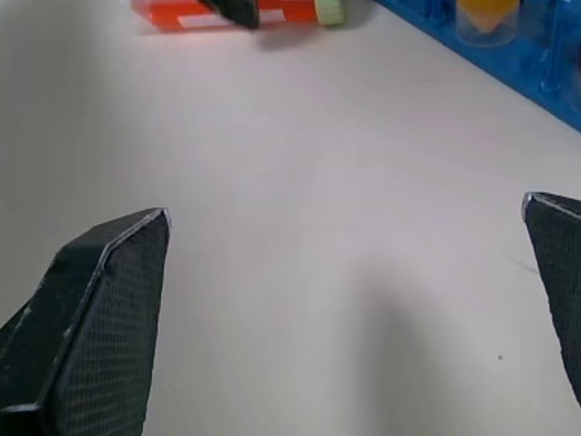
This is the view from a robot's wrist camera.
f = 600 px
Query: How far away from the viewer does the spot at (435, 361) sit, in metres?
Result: 0.16 meters
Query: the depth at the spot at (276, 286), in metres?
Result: 0.18 meters
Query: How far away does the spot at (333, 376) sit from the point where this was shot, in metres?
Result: 0.16 meters
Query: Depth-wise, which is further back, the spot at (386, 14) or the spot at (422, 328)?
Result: the spot at (386, 14)
